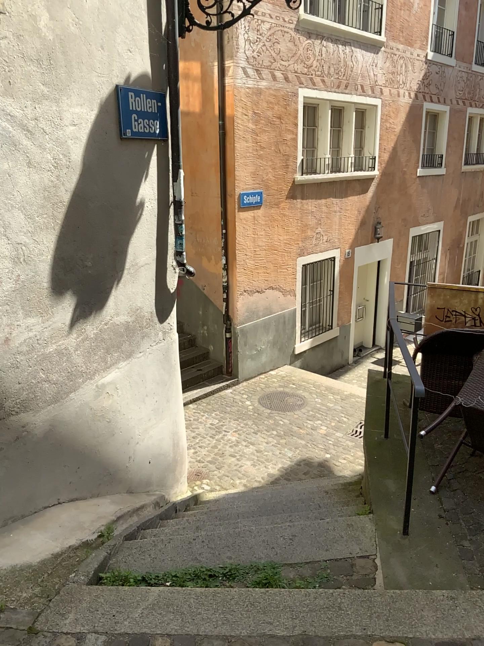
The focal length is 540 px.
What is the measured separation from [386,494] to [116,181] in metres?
2.56

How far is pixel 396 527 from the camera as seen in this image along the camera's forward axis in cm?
301

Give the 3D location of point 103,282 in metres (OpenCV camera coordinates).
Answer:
(-0.87, -0.24, 3.33)

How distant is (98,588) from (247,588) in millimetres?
673

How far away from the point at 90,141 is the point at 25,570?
89.3 inches

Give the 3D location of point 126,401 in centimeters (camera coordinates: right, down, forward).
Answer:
(-82, 56, 375)

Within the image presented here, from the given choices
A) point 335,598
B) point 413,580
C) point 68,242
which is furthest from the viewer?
point 68,242

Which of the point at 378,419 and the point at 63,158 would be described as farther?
the point at 378,419

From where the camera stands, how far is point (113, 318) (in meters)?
3.51

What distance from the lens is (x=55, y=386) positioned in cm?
309

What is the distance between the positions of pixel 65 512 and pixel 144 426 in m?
0.93

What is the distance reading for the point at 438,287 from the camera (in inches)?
185

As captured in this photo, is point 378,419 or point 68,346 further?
point 378,419

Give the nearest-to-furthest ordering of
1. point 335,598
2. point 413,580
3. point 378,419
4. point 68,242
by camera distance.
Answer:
point 335,598
point 413,580
point 68,242
point 378,419

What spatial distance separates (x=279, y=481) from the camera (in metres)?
4.50

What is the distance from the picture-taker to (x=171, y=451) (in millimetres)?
4355

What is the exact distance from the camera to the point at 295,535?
2941mm

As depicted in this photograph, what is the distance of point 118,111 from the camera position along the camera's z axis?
10.6ft

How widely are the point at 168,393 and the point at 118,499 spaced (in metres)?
0.98

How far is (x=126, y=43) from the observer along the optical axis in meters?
3.24

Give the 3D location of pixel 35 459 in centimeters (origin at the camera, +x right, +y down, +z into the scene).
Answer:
(-117, 78, 303)

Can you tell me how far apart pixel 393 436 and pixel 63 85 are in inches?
127

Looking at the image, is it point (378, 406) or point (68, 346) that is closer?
point (68, 346)
